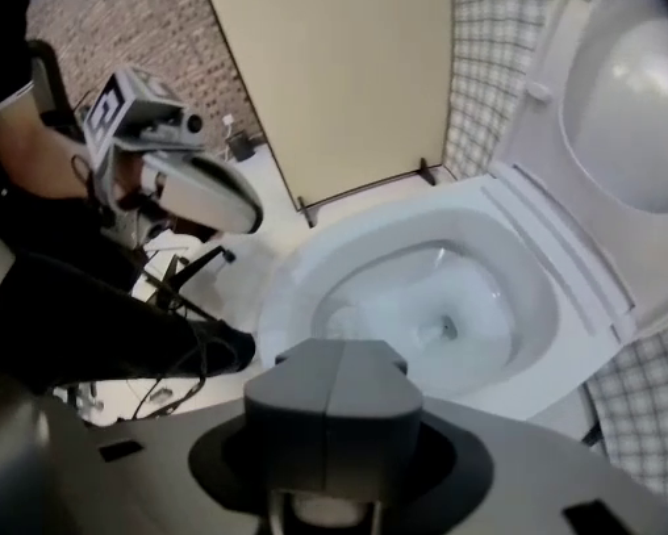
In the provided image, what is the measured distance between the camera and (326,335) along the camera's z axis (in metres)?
0.36

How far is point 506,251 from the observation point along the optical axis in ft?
0.88

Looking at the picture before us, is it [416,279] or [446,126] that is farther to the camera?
[446,126]

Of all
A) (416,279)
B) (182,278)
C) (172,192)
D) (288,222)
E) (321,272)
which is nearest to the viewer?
(172,192)

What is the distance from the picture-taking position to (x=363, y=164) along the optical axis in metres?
0.94

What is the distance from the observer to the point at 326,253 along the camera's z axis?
0.29m

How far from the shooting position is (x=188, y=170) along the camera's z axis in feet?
0.41

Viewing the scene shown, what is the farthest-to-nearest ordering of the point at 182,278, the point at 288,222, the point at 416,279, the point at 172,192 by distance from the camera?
the point at 288,222 > the point at 182,278 > the point at 416,279 > the point at 172,192

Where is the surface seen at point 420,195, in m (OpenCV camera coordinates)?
(0.148, -0.128, 0.323)

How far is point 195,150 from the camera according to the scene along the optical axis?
0.16 m

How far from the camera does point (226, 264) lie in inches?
39.03

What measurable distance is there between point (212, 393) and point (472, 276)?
37.59 inches

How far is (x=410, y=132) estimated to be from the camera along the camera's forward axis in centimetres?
85.4

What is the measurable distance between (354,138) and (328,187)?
0.27 metres

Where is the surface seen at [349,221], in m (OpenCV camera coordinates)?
(0.024, -0.074, 0.315)

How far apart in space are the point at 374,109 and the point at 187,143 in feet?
2.92

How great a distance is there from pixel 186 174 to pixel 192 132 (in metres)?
0.07

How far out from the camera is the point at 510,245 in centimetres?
25.7

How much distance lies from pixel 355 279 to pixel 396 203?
0.17 m

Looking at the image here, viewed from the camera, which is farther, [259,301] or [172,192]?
[259,301]

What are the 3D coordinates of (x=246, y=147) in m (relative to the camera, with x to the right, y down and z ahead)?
(-0.844, -1.181, 1.735)

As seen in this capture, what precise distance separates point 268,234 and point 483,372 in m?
1.04

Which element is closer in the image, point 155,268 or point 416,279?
point 416,279
